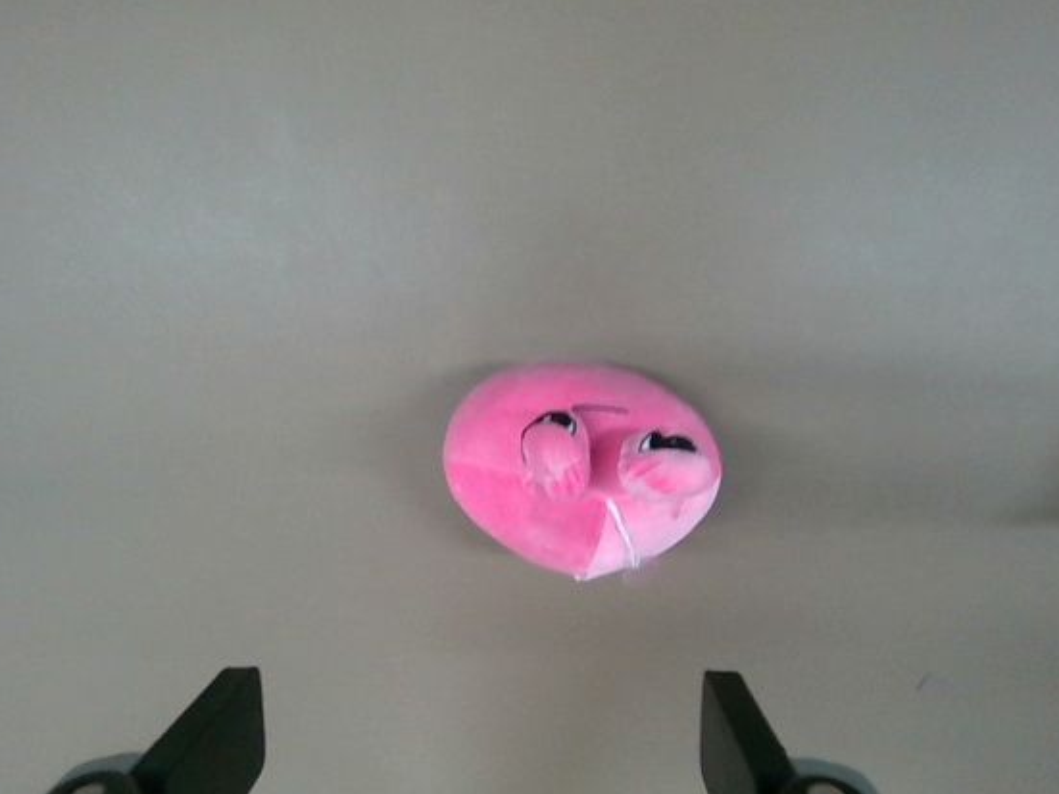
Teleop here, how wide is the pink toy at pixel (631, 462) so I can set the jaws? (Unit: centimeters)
about 18.3 cm
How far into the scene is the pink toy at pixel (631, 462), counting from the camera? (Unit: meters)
about 0.456 m
